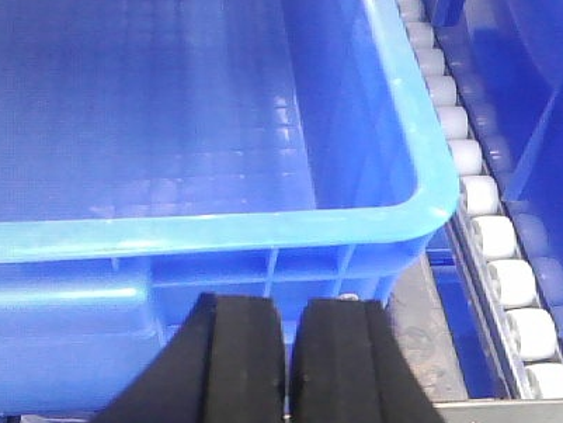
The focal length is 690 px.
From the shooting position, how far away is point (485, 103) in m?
0.499

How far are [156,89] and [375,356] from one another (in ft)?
1.392

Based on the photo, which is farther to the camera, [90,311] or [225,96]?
[225,96]

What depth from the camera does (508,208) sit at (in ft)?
1.546

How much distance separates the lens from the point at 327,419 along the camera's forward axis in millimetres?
90

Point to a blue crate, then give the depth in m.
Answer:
(87,96), 0.491 m

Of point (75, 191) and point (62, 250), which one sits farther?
point (75, 191)

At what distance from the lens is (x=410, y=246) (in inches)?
9.71

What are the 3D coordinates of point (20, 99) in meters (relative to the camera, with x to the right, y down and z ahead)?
(-0.183, -0.079, 0.482)

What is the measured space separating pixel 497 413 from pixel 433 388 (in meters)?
0.036

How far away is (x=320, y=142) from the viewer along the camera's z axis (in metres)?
0.425

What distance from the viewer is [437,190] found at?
0.248 meters

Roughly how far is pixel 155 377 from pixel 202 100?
1.373ft

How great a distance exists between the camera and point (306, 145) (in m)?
0.469

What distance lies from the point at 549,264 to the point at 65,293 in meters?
0.298

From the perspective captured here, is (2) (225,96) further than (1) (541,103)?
Yes

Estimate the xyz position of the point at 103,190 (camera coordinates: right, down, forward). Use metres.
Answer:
(-0.113, -0.013, 0.436)

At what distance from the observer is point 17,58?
1.673ft
